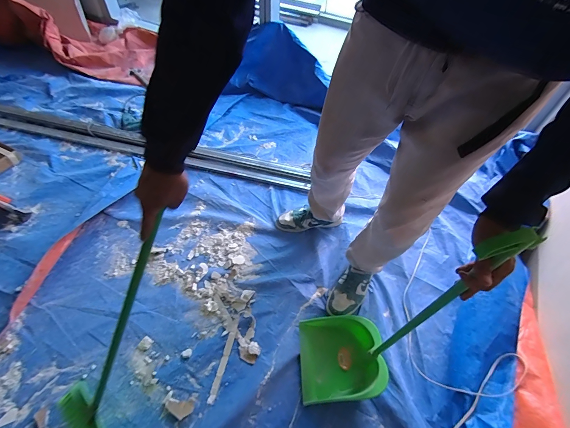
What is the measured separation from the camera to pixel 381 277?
116.0 cm

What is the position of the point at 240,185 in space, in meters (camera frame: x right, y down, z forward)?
(-0.220, -0.142, 1.437)

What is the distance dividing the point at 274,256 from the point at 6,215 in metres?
1.187

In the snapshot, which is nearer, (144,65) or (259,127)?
(259,127)

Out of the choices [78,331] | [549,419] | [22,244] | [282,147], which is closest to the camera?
[549,419]

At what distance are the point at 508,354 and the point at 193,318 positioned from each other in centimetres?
101.8

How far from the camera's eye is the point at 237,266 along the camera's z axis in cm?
115.8

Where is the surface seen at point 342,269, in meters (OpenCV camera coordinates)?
(0.221, 0.213, 1.134)

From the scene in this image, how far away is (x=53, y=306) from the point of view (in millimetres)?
1054

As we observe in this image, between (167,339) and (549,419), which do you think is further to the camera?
(167,339)

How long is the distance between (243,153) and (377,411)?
1.248 m

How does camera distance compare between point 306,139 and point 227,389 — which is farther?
point 306,139

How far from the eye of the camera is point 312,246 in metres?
1.237

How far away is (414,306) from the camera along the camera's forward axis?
1.087 meters

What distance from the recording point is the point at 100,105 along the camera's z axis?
71.04 inches

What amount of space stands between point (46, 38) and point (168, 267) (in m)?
2.035

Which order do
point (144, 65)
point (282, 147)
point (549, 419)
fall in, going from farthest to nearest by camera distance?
point (144, 65) → point (282, 147) → point (549, 419)

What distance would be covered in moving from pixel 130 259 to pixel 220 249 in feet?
1.165

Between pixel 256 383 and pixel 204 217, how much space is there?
694 mm

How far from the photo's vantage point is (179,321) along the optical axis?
102.6 centimetres

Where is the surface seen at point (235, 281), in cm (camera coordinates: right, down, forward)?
(-19.0, 25.8, 112.0)

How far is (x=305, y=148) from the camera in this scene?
1619 mm

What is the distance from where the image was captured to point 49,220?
1262mm
